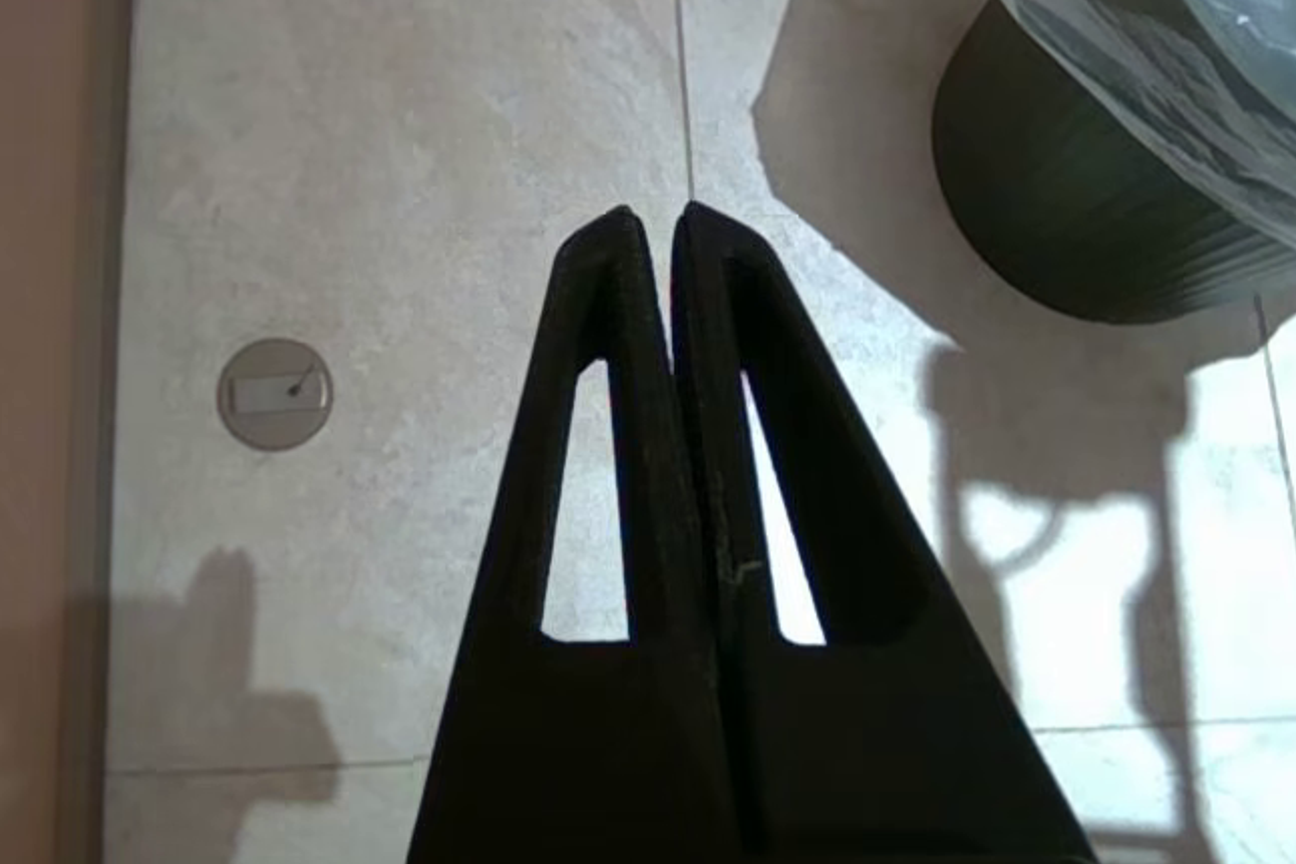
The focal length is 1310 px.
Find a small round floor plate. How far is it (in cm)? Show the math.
Pixel: (277, 397)
Endpoints: (217, 394), (332, 394)
Span in pixels = 332 − 217 = 115 px
Actual span ≈ 5.7 cm
Distance from the camera = focal length × actual span / span in pixels = 1310 × 5.7 / 115 = 64.9 cm
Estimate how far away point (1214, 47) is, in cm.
40.6
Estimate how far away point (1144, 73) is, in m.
0.432
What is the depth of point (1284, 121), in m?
0.404
